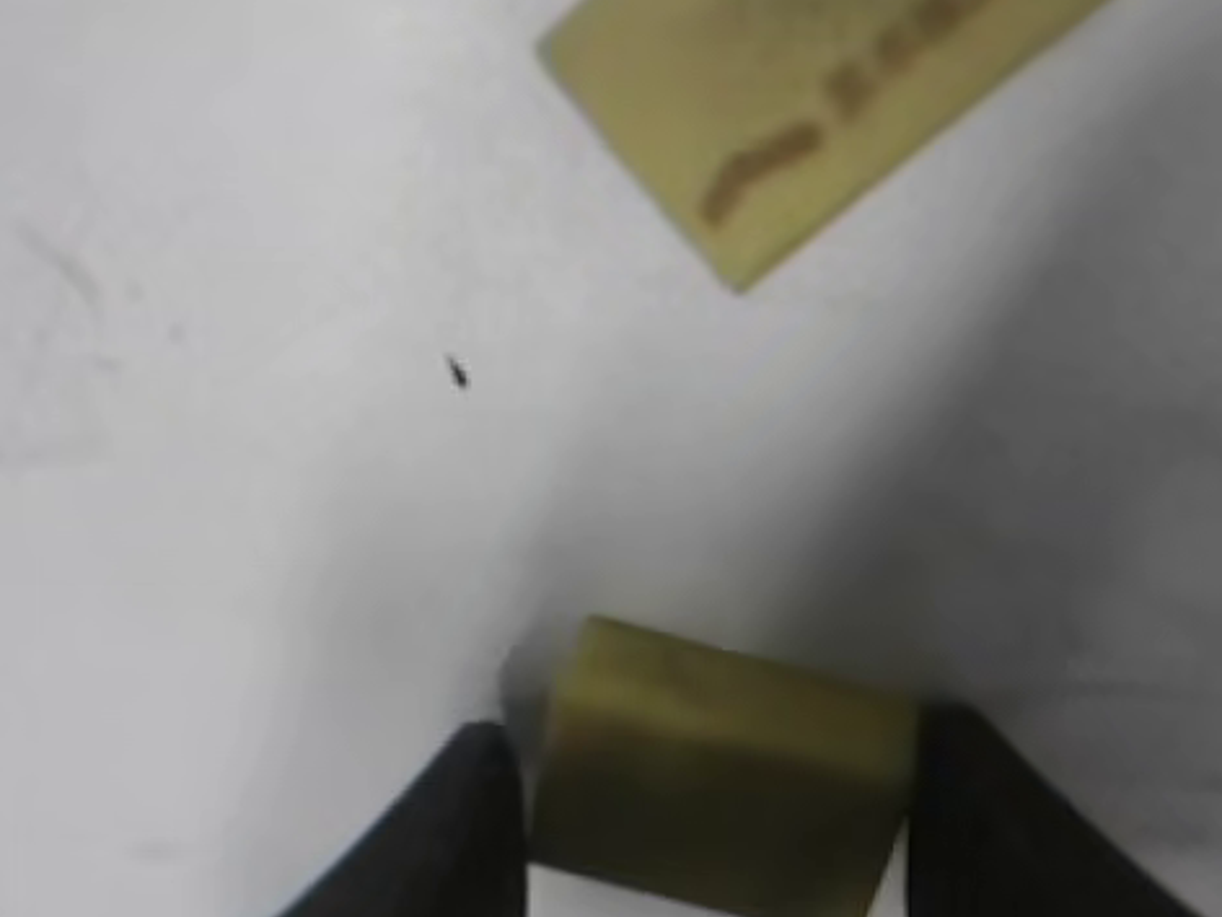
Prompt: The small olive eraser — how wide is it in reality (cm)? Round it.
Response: 3 cm.

